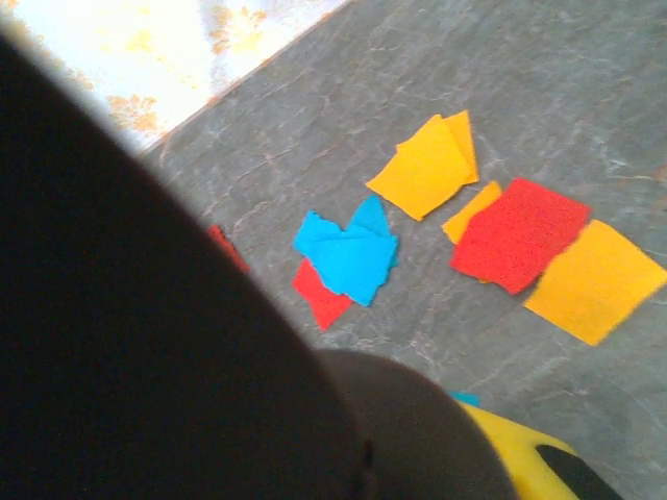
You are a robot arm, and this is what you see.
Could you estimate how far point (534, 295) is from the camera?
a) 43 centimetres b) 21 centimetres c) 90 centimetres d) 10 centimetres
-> b) 21 centimetres
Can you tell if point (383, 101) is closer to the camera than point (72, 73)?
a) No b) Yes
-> b) Yes
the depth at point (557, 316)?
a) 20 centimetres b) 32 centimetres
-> a) 20 centimetres
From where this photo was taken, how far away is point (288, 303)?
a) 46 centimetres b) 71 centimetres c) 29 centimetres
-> c) 29 centimetres
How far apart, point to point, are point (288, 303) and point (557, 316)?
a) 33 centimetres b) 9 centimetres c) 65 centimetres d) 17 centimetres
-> d) 17 centimetres
